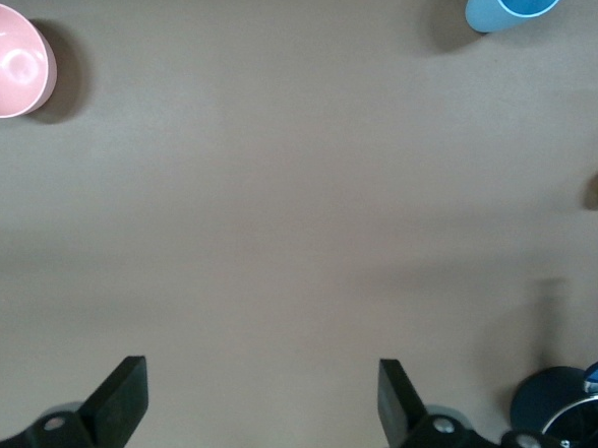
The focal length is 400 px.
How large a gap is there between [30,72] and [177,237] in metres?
0.296

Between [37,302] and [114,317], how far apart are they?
12.2 centimetres

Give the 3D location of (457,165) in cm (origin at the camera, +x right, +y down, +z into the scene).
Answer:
(22.3, -8.3, 55.8)

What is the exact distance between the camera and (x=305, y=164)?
0.557 meters

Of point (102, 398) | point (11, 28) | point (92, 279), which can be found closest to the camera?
point (102, 398)

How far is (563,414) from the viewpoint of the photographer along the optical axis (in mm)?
602

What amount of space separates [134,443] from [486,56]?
80.8 centimetres

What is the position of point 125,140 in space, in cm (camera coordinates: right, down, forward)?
(-24.5, -11.8, 54.9)

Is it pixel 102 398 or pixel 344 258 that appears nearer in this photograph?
pixel 102 398

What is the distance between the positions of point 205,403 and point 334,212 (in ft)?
1.239

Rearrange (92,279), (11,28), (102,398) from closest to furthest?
1. (102,398)
2. (11,28)
3. (92,279)

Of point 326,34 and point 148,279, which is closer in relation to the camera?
point 326,34

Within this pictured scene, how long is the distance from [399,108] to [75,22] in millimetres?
450

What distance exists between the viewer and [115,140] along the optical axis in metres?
0.549

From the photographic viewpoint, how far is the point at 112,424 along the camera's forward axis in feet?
0.393

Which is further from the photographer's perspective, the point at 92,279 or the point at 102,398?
the point at 92,279

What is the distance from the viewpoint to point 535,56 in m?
0.529

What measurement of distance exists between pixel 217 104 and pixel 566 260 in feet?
1.837

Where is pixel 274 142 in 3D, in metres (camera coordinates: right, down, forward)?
(-0.035, -0.114, 0.551)

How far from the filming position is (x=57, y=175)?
1.835 feet

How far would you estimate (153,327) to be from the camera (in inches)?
24.01

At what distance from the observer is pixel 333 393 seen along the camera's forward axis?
0.635 metres

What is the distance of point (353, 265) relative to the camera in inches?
23.19
